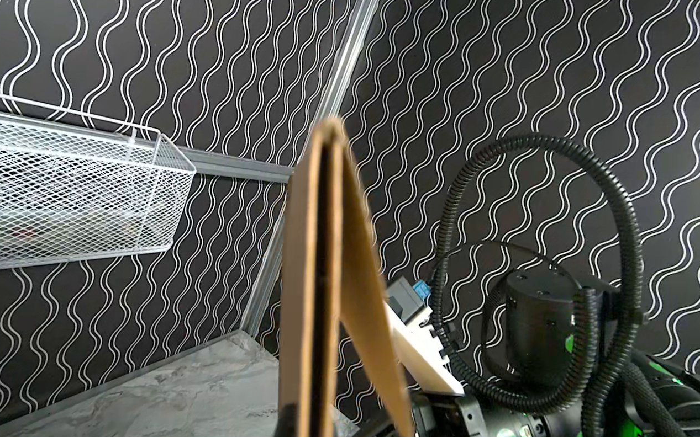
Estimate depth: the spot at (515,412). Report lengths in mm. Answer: 266
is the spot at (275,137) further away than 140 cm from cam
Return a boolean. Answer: false
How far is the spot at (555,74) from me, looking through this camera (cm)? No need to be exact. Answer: 68
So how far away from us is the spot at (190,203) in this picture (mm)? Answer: 652
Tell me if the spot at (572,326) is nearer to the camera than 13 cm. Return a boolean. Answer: false
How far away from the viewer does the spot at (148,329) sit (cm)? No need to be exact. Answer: 67
